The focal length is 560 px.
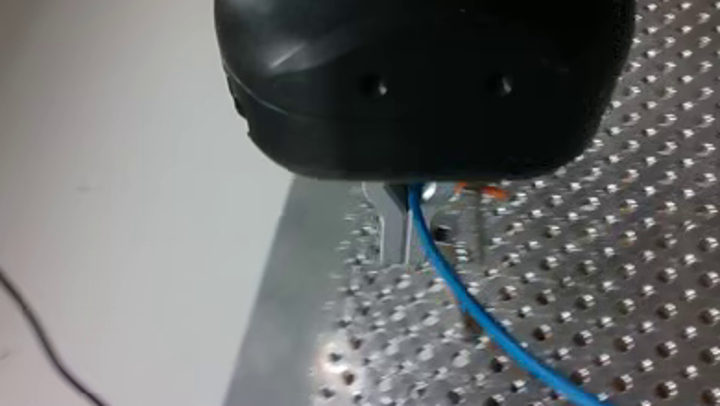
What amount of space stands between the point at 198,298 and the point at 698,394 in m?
0.294

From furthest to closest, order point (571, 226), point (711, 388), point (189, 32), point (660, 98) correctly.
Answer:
1. point (189, 32)
2. point (660, 98)
3. point (571, 226)
4. point (711, 388)

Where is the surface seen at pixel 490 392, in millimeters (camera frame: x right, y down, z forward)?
(68, 99, 292)

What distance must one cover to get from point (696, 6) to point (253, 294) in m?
0.345

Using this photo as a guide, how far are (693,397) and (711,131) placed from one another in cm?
15.4

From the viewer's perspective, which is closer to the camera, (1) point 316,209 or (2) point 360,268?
(2) point 360,268

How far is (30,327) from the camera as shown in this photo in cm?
39.6

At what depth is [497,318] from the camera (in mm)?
309

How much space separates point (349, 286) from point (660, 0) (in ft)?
0.925

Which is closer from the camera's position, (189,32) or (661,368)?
(661,368)

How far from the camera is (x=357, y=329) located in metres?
0.326

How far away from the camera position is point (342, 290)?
0.340 metres

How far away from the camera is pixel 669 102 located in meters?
0.344

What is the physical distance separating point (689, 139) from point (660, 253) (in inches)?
2.99

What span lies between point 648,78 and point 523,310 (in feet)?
0.562

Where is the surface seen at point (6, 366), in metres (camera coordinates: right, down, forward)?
(-0.244, 0.113, 0.385)

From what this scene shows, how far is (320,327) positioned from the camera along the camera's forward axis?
332 millimetres

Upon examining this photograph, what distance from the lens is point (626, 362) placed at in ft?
0.928

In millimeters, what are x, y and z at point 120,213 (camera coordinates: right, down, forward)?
(-184, 8, 434)

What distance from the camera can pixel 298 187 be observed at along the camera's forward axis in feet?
1.259

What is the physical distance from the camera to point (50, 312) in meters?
0.400

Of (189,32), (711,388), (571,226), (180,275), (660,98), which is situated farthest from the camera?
(189,32)

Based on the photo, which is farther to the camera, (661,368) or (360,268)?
(360,268)
